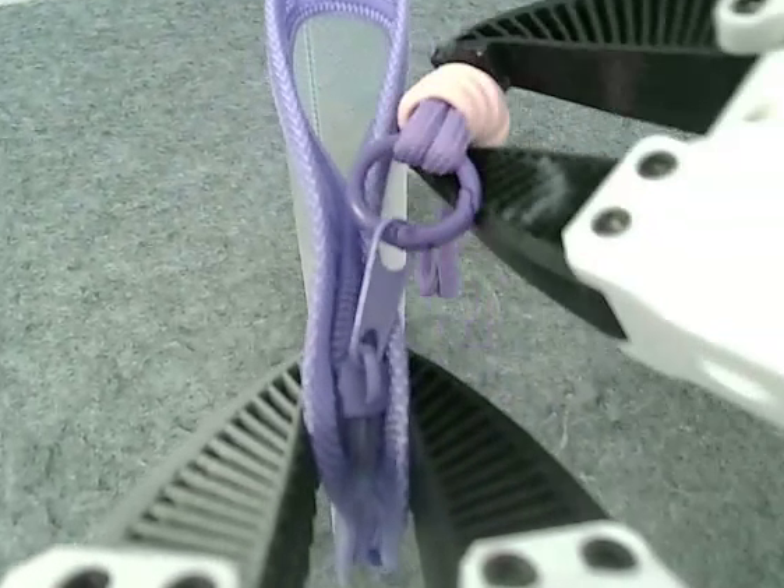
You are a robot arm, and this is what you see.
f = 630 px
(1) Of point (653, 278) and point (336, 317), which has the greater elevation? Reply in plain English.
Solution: It's point (653, 278).
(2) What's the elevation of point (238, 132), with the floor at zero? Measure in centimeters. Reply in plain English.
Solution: Its height is 0.0 centimeters.
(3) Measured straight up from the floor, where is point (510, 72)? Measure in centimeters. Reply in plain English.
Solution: It's 19.5 centimeters up.
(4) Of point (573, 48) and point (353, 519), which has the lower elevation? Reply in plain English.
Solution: Point (353, 519) is lower.
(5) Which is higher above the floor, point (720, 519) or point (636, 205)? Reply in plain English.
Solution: Point (636, 205) is higher.
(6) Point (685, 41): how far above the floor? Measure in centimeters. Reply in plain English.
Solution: It's 22.3 centimeters up.
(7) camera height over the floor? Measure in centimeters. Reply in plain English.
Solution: It's 30.3 centimeters up.
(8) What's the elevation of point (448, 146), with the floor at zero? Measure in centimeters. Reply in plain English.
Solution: Its height is 20.5 centimeters.
